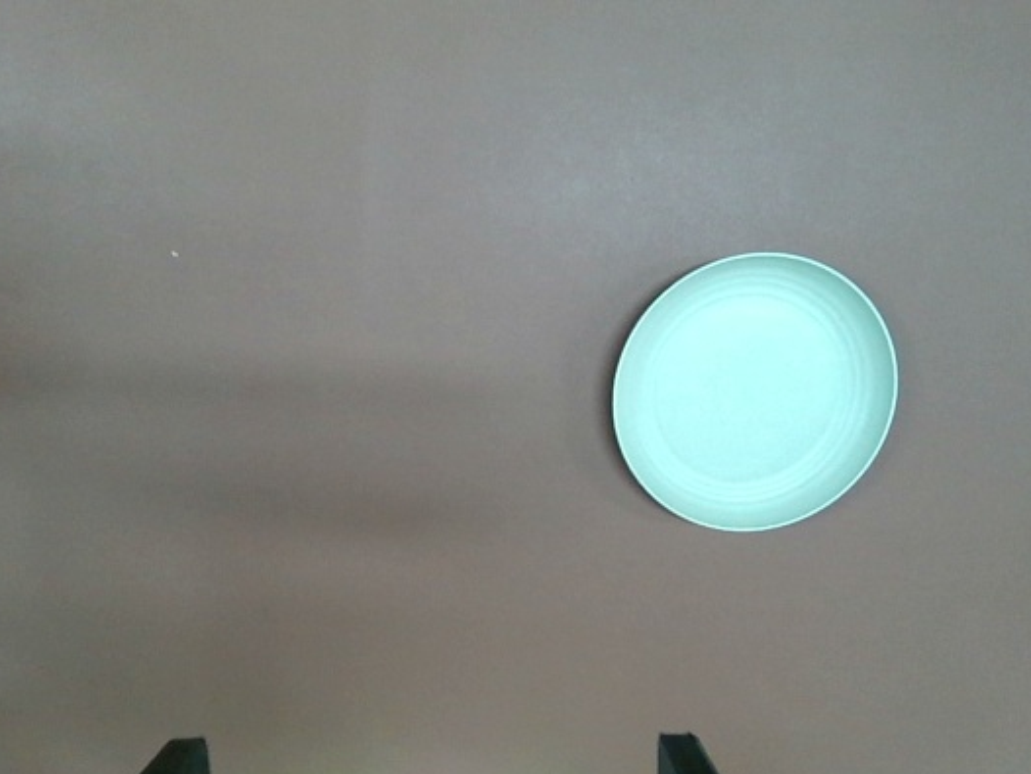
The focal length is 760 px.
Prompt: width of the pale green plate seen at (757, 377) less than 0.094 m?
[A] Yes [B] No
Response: B

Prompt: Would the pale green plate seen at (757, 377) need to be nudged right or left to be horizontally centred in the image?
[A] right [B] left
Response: B

